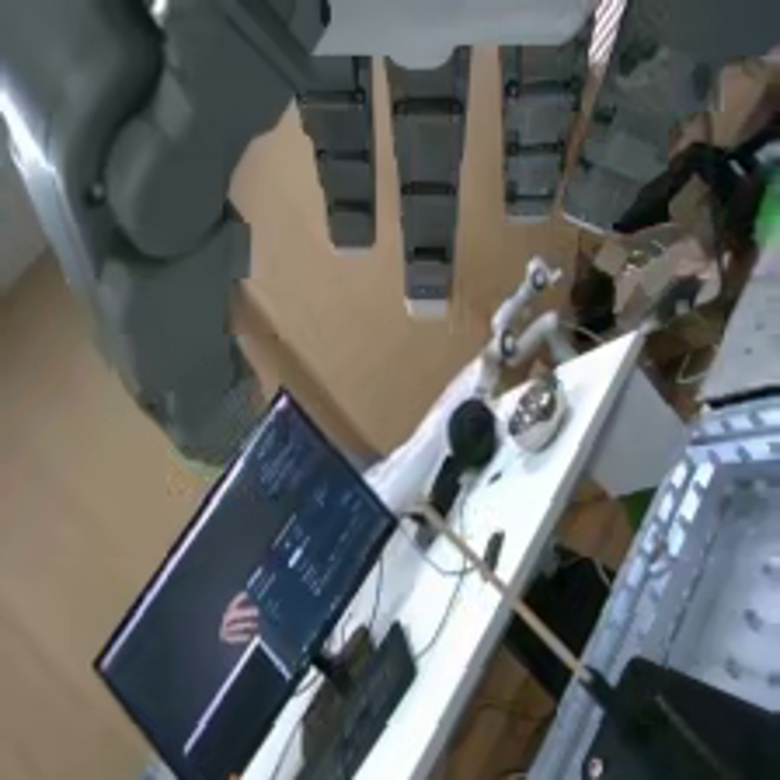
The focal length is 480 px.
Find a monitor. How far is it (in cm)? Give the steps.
Location: (290, 527)
Edge pixels: (176, 547), (323, 645)
Span in pixels = sqrt((323 - 176)**2 + (645 - 547)**2) = 177 px
True span ~ 33.4 cm
Distance = focal length * true span / span in pixels = 480 * 33.4 / 177 = 90.6 cm
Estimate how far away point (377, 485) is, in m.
1.063
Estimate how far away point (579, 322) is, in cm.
313.2
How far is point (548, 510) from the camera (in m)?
0.697
